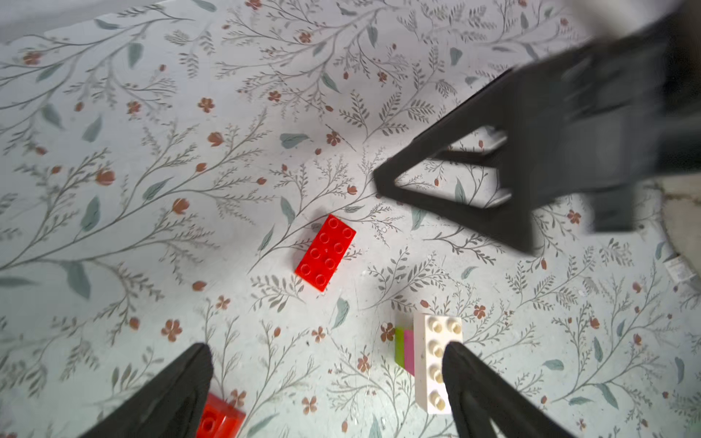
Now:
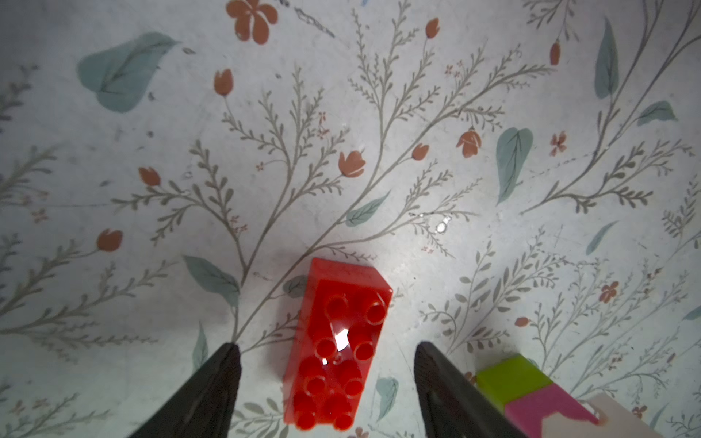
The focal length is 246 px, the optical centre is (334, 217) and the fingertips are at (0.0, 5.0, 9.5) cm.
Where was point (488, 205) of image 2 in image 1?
[407, 229]
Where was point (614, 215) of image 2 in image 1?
[475, 263]
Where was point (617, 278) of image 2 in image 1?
[484, 304]
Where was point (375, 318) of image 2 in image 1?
[348, 243]
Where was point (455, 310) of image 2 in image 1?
[386, 276]
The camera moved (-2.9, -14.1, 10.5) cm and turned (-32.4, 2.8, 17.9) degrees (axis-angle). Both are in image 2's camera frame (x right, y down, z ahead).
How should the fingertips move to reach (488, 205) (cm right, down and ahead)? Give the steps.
In image 1: (407, 229)
Lens distortion: small
With the camera's turn undone = (407, 229) rotated by (32.4, -2.8, -17.9) degrees = (381, 54)
Parallax in y = 54 − 205 = -151 px
Pixels from centre = 54 − 217 = -163 px
Depth = (focal length × move down − pixels from centre × move ahead) ÷ parallax = (246 × (-14.1) − (-163) × 10.5) ÷ (-151) = (-3468.6 − (-1711.5)) ÷ (-151) = -1757.1 ÷ (-151) = 11.6 cm
Right of the camera = (x − centre x) × depth ÷ focal length = (488 − 334) × 11.6 ÷ 246 = 7.3 cm
Down from the camera = (y − centre y) × depth ÷ focal length = (205 − 217) × 11.6 ÷ 246 = -0.6 cm
From the fingertips = (right, down, depth) − fingertips = (7.3, -0.6, 11.6) − (0.0, 5.0, 9.5) = (7.3, -5.6, 2.1) cm
Between the fingers? no
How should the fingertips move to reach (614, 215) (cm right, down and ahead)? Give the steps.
In image 1: (475, 263)
Lens distortion: small
With the camera's turn undone = (475, 263) rotated by (32.4, -2.8, -17.9) degrees = (459, 72)
Parallax in x = 459 − 614 = -155 px
Pixels from centre = 459 − 334 = 125 px
Depth = (focal length × move right − pixels from centre × move ahead) ÷ parallax = (246 × (-2.9) − 125 × 10.5) ÷ (-155) = (-713.4 − 1312.5) ÷ (-155) = -2025.9 ÷ (-155) = 13.1 cm
Right of the camera = (x − centre x) × depth ÷ focal length = (614 − 334) × 13.1 ÷ 246 = 14.9 cm
Down from the camera = (y − centre y) × depth ÷ focal length = (215 − 217) × 13.1 ÷ 246 = -0.1 cm
From the fingertips = (right, down, depth) − fingertips = (14.9, -0.1, 13.1) − (0.0, 5.0, 9.5) = (14.9, -5.1, 3.6) cm
Between the fingers? no
